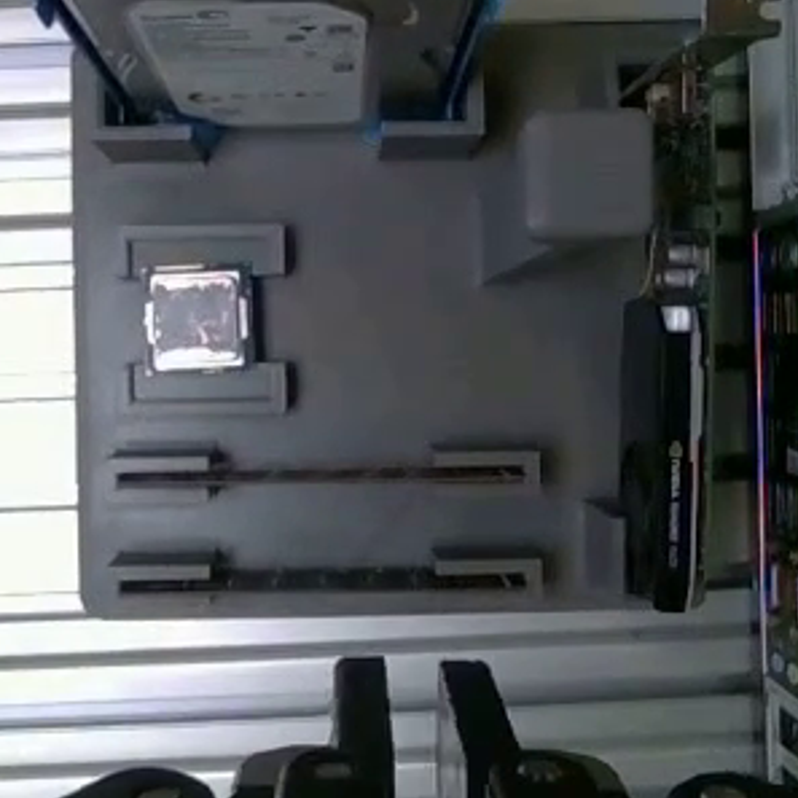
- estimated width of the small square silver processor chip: 34 mm
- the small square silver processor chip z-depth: 359 mm
